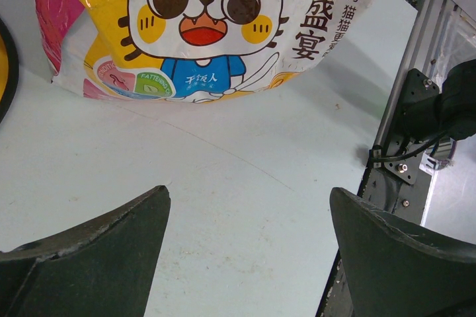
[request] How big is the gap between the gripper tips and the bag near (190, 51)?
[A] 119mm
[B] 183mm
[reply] [A] 119mm
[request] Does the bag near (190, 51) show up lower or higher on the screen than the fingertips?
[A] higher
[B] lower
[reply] [A] higher
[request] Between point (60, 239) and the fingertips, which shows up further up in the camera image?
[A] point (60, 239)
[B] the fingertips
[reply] [B] the fingertips
